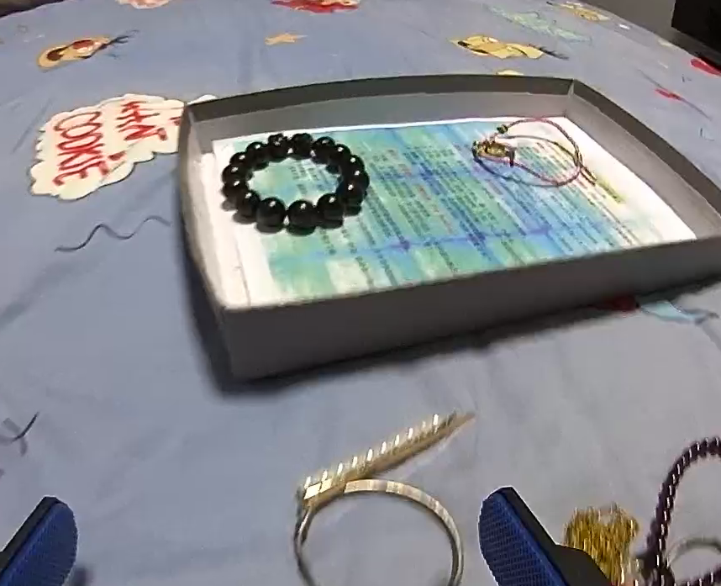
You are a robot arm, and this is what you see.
please estimate depth for pixel <57, 357>
177 millimetres
please estimate depth for pixel <39, 324>
190 millimetres
please estimate depth for pixel <470, 68>
469 millimetres
please estimate depth for pixel <699, 204>
276 millimetres
please estimate depth for pixel <86, 365>
177 millimetres
please estimate depth for pixel <255, 461>
156 millimetres
What's the distance between pixel <86, 365> and pixel <699, 204>?
348 millimetres
